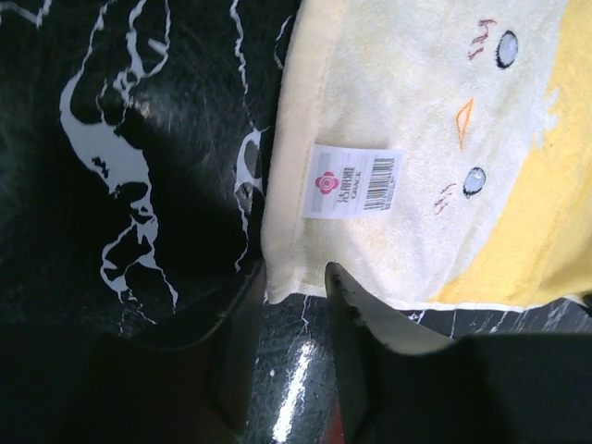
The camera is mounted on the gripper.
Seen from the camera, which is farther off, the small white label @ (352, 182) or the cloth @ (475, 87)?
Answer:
the cloth
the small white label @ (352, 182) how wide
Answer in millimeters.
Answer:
32mm
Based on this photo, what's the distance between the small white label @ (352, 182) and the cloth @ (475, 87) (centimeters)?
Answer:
9.6cm
